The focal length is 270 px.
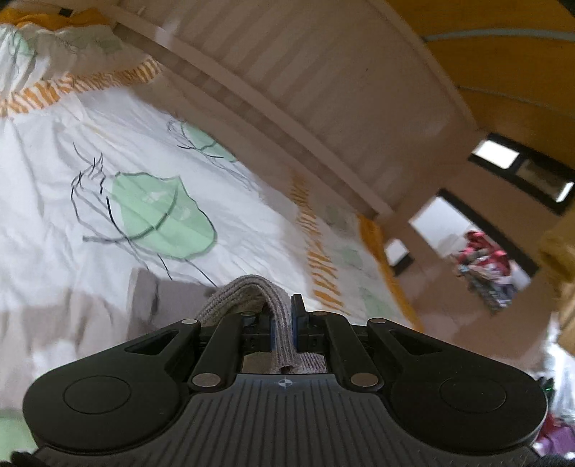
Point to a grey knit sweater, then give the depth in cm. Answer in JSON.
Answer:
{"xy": [169, 302], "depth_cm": 29.1}

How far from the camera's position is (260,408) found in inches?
1.99

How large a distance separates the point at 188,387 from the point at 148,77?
3.702 ft

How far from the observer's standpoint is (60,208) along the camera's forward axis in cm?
25.1

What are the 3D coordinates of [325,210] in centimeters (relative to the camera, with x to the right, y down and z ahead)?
(17.7, -12.8, 115.6)

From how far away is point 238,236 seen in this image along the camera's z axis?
21.75 inches

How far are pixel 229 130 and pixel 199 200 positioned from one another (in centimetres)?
55.1

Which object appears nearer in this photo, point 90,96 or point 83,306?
point 83,306

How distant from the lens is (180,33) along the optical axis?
838 mm

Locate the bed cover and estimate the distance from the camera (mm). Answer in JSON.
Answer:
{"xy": [72, 151], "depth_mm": 330}

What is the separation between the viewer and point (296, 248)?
2.314 feet

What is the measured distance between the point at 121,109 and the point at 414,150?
134.1cm

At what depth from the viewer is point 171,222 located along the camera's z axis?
43.1cm

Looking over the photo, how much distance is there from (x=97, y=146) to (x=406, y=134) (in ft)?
4.375

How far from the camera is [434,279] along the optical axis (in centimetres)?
100.4

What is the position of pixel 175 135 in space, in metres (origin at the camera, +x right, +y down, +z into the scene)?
(-0.314, -0.300, 0.681)

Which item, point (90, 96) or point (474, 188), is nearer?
point (90, 96)

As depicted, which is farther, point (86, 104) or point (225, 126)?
point (225, 126)

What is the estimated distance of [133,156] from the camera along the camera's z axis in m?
0.468
